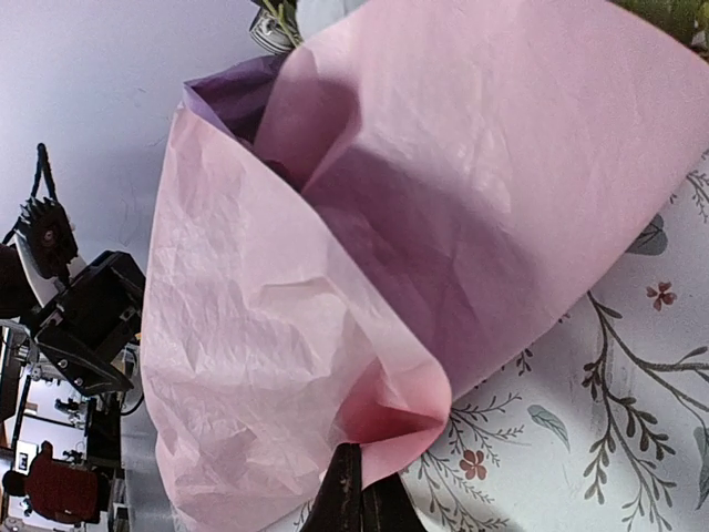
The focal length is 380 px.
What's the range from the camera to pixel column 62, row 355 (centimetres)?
Roughly 19.4 cm.
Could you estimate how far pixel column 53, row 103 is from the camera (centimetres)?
50.5 cm from the camera.
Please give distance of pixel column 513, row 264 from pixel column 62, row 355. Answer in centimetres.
Roughly 26.5 cm in a straight line.
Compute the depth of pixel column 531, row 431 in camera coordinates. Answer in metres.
I'd say 0.127 m.
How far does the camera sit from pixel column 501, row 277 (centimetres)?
Estimated at 8.8 cm.
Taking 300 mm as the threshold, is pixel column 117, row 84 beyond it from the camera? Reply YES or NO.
YES
